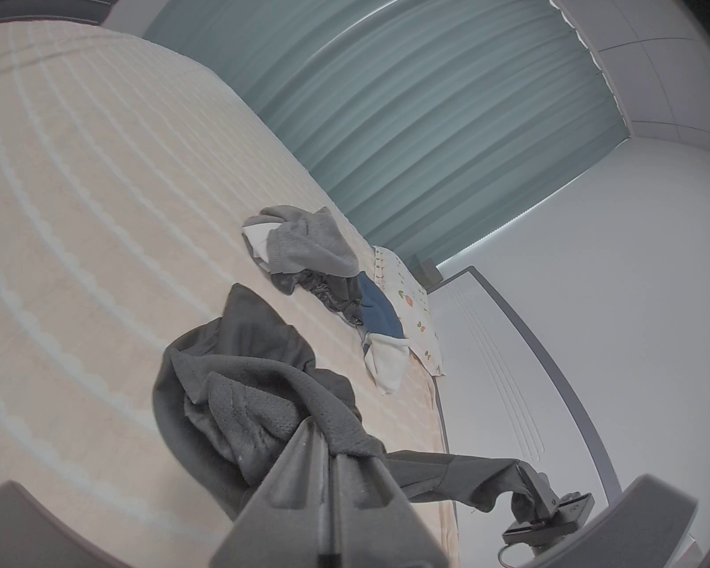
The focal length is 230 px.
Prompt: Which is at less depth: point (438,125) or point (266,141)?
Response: Point (266,141)

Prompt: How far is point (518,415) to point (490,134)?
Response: 1602 millimetres

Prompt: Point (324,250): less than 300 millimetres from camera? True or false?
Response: False

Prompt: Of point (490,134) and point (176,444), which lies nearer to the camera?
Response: Point (176,444)

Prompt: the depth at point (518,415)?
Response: 543 millimetres

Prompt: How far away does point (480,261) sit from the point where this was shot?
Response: 1373 millimetres

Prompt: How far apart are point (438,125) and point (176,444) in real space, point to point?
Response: 1776 millimetres

